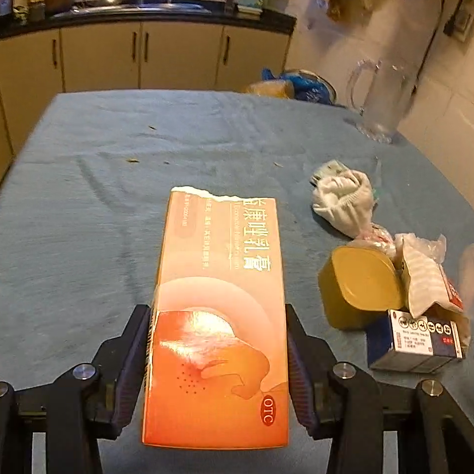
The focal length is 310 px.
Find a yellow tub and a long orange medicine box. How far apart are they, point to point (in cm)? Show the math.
Yellow tub: pixel (360, 292), depth ~ 20.2 cm
Long orange medicine box: pixel (219, 309), depth ~ 10.7 cm
Difference across the image ~ 10.6 cm
Depth difference = 20.2 - 10.7 = 9.5 cm
Total distance = sqrt(difference across the image**2 + depth difference**2) = sqrt(10.6**2 + 9.5**2) = 14.2 cm
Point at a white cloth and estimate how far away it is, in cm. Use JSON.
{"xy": [343, 199], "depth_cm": 27.7}
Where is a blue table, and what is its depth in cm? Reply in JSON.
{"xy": [78, 260], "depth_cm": 22.0}
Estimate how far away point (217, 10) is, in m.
1.33
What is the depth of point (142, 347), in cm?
9.8
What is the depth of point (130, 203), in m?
0.27
